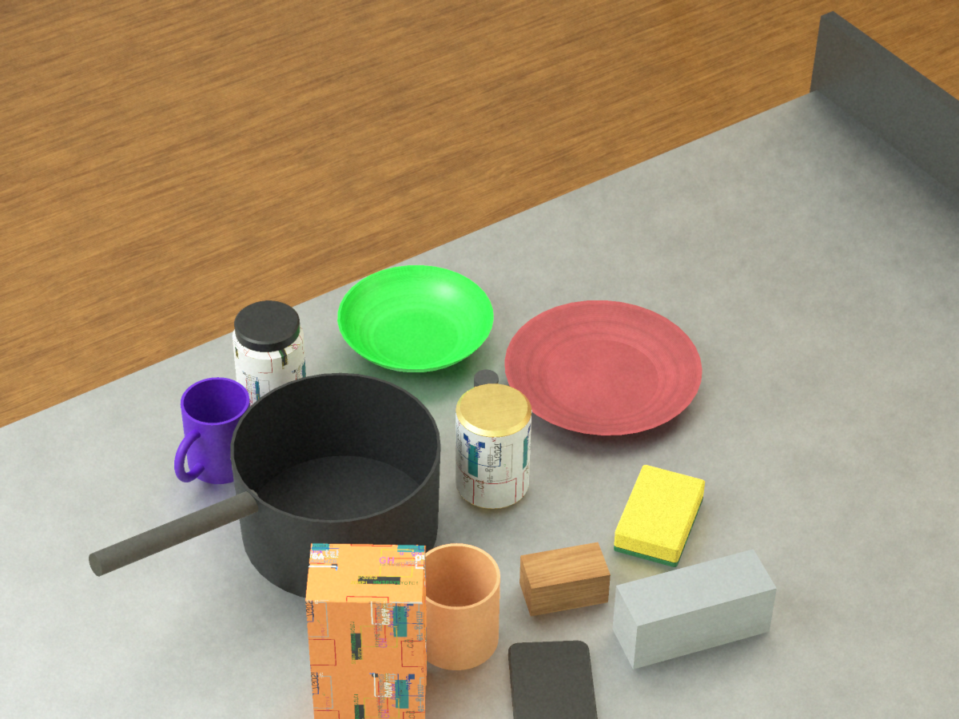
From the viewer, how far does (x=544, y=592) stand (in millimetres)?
1925

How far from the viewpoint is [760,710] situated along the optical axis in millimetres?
1866

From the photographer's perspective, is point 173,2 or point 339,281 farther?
point 173,2

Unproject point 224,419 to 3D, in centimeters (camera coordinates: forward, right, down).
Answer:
(209.5, -26.1, 6.1)

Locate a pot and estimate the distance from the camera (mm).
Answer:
(316, 474), 2072 mm

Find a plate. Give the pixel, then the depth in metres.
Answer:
(603, 367), 2.192 metres

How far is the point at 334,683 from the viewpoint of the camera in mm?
1809

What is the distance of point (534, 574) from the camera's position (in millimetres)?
1930

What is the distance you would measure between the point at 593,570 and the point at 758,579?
15.6cm

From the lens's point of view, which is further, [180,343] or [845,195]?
[180,343]

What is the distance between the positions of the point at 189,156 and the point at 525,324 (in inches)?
67.20

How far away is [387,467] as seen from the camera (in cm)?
208.0

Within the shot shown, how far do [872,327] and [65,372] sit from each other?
1.567 meters

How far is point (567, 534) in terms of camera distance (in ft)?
6.630

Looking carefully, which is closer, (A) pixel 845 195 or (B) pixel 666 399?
(B) pixel 666 399

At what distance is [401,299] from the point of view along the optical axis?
2.261 m

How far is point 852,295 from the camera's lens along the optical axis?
90.06 inches

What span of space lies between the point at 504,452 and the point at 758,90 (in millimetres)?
2119

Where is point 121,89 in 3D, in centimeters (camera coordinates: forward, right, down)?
(393.4, -68.8, -52.0)
